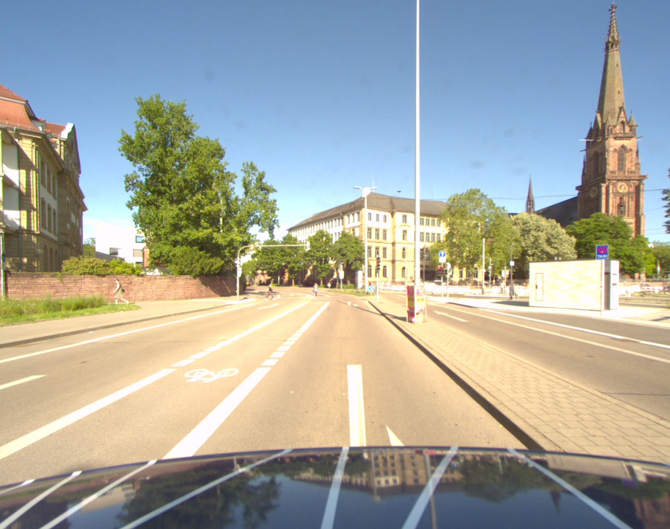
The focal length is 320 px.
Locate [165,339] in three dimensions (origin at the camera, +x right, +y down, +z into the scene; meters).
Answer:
(-5.38, 2.41, 10.32)

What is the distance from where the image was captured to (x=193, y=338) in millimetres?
10363

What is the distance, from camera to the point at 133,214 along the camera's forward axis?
35420 mm

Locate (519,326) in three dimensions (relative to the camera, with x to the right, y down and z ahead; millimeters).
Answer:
(7085, 2381, 11911)

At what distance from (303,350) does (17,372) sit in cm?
593

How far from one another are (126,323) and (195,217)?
68.5 feet

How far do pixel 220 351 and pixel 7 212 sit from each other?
35.2 meters

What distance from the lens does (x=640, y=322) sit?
1260 cm

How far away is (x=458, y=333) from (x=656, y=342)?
17.8ft

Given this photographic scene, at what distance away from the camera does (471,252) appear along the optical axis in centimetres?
6117

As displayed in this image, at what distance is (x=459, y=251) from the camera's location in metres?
62.2

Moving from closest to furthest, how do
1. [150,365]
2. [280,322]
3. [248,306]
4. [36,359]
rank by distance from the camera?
[150,365] → [36,359] → [280,322] → [248,306]

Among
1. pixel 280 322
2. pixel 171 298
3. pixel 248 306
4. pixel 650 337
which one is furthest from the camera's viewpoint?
pixel 171 298

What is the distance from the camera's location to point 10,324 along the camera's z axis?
12273 mm

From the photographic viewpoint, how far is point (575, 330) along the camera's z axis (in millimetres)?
11025

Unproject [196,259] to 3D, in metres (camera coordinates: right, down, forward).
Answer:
(-13.12, -0.36, 31.36)

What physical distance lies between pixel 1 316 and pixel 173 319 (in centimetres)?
620

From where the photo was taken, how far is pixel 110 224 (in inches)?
3060

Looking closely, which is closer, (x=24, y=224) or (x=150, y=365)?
(x=150, y=365)

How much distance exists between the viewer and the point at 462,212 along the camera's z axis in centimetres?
6932

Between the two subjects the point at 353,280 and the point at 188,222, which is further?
the point at 353,280

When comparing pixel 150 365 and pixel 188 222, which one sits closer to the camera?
pixel 150 365

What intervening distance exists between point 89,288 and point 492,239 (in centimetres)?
6368
